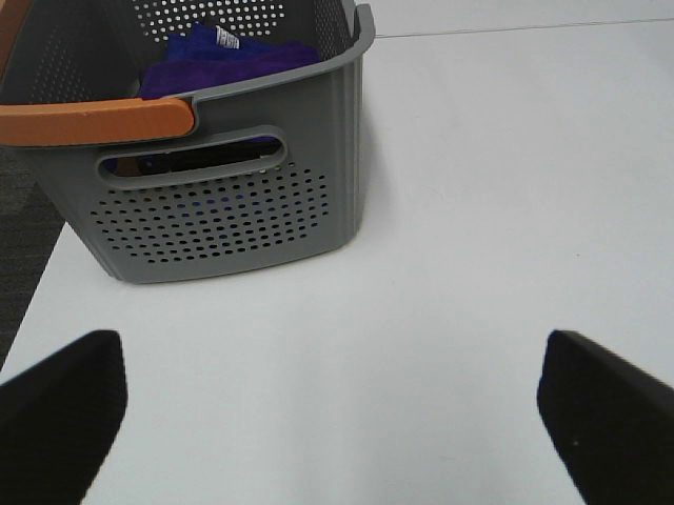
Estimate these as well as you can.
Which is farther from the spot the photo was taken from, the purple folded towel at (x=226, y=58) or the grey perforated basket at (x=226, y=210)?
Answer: the purple folded towel
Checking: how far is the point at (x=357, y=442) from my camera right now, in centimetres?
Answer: about 34.6cm
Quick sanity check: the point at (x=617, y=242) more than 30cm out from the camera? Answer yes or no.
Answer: yes
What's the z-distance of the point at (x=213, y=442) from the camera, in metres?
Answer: about 0.353m
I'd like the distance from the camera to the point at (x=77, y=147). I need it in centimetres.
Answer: about 30.9cm
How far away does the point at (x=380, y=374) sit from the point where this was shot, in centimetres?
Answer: about 37.5cm
